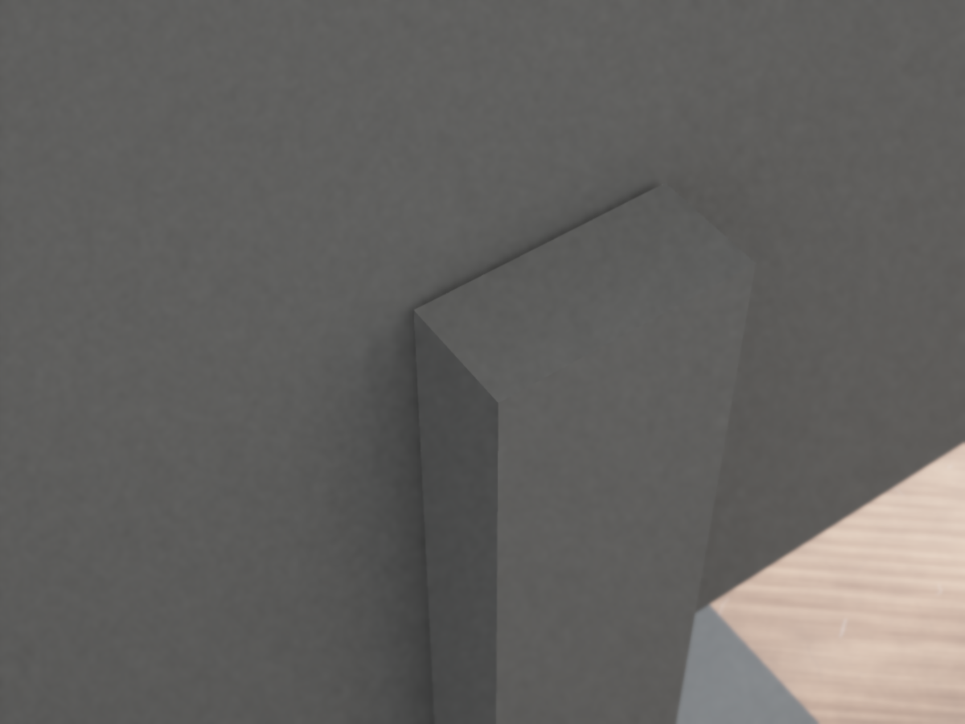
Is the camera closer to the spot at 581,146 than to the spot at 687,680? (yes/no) yes
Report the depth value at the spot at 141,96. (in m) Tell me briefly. Somewhere near 0.222m.
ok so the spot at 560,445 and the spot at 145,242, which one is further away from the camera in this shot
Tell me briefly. The farther one is the spot at 560,445.
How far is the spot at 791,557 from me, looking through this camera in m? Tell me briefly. 0.588m.
